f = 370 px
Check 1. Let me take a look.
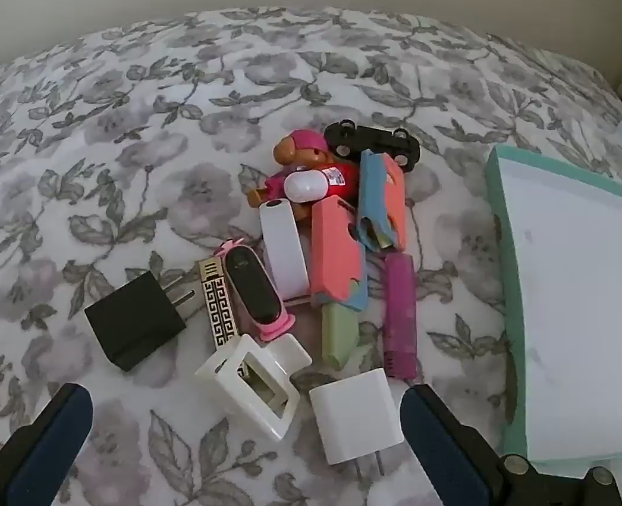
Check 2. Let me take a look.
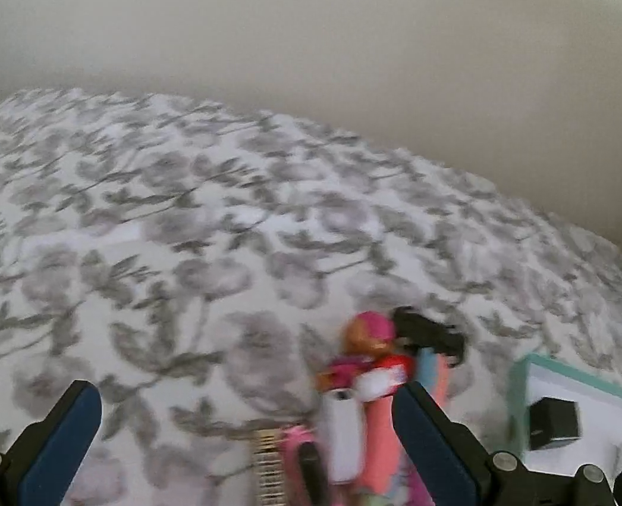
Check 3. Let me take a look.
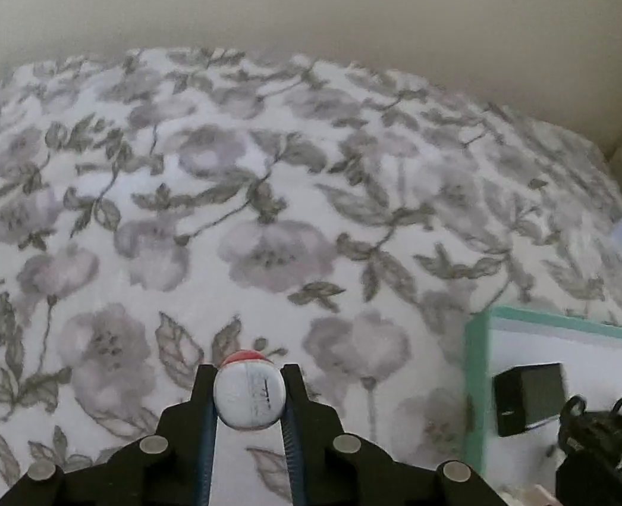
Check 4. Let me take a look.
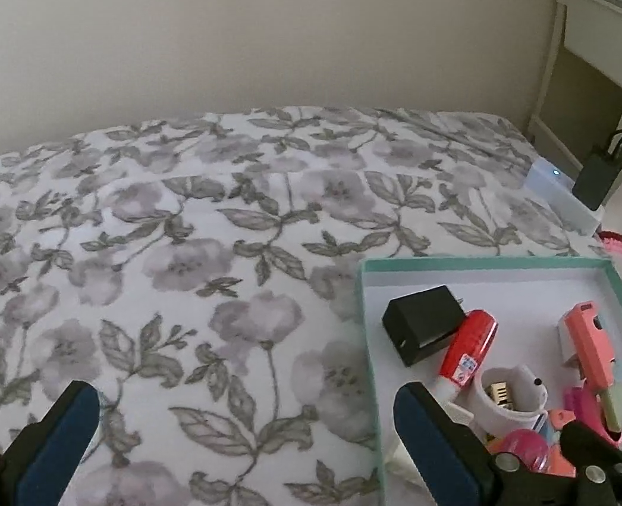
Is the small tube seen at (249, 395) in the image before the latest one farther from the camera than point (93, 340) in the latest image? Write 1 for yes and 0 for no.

0

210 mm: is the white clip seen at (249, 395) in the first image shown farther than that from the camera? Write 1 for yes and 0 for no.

0

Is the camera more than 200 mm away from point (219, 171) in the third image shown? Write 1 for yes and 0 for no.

1

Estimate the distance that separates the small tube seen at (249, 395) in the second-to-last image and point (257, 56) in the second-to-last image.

400 mm

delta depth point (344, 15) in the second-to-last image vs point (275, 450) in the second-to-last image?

204 mm

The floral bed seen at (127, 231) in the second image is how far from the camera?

320 mm

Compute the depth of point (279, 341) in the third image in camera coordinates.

217 mm

